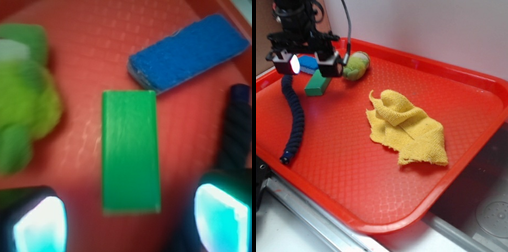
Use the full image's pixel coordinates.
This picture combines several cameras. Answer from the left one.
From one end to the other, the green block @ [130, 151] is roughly 62 mm.
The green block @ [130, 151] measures 28 mm across.
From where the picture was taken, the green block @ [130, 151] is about 91 mm away.
